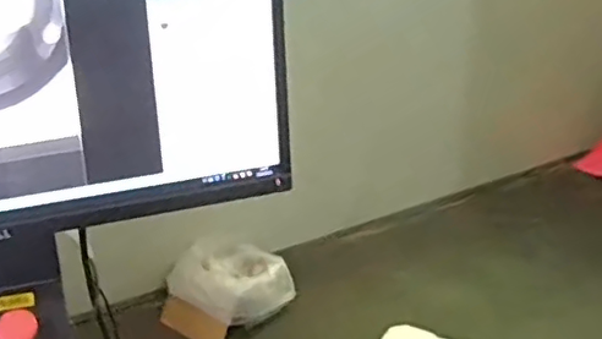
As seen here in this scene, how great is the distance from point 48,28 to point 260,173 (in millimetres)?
231

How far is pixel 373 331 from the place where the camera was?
90.18 inches

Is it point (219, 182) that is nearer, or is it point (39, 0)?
point (39, 0)

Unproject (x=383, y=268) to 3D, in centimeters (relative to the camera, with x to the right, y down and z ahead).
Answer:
(24.8, 31.8, 234.5)

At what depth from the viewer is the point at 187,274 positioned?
2129 mm

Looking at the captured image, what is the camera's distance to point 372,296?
2.317m

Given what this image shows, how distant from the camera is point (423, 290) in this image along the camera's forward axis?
2.343m

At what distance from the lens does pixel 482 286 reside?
2.372 m

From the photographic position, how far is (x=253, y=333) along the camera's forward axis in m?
2.123

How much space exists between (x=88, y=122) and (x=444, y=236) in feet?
6.465

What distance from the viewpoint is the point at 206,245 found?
2.176m

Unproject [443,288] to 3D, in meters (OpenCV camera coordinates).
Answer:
(0.430, 0.376, 2.356)

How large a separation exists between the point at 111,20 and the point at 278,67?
0.154 meters

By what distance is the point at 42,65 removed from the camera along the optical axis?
1.788 ft

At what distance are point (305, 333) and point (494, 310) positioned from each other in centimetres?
59.3

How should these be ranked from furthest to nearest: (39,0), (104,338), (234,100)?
(104,338) → (234,100) → (39,0)

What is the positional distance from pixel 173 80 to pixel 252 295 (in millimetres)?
1527

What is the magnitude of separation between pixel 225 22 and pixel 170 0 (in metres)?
0.052

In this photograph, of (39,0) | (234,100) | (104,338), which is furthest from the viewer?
(104,338)

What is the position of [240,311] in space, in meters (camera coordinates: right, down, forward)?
(-0.183, 0.415, 2.045)

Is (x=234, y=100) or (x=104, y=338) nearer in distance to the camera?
(x=234, y=100)

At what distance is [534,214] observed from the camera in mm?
2484
